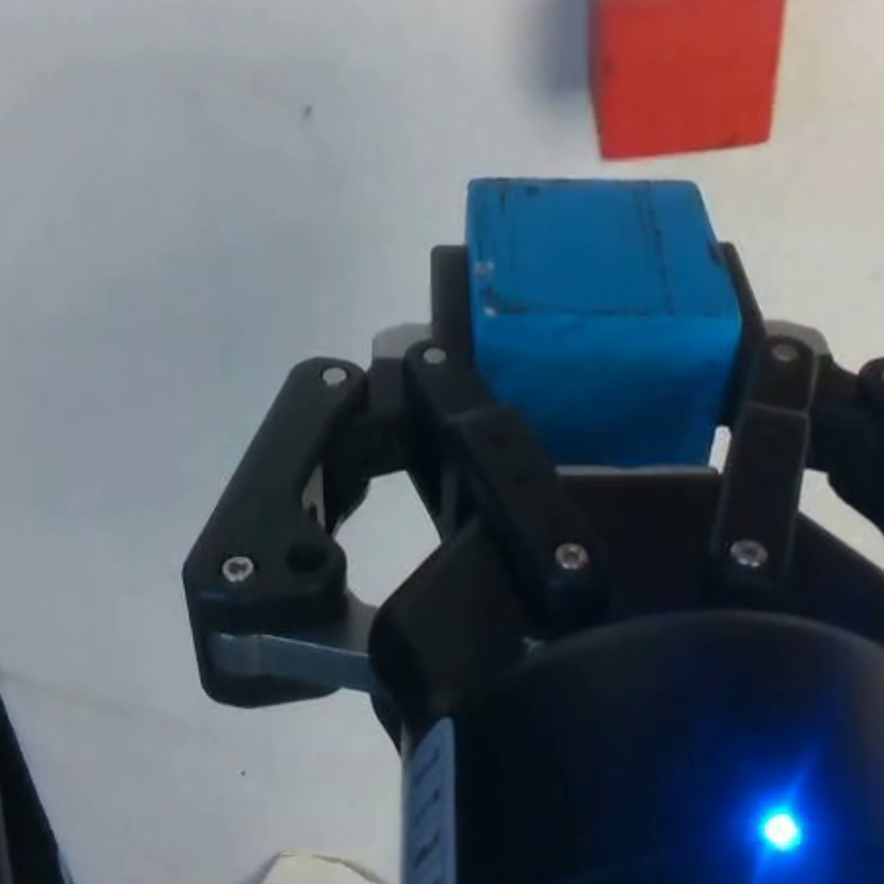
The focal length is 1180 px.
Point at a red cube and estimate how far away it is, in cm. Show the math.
Position in the image: (682, 41)
Opposite edges: (590, 65), (775, 65)
Apparent size = 775 - 590 = 185 px
Real size: about 5.2 cm
Distance from the camera = focal length * real size / apparent size = 1180 * 5.2 / 185 = 33.2 cm
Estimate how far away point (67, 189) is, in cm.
42.3
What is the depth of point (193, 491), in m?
0.524
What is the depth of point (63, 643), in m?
0.600
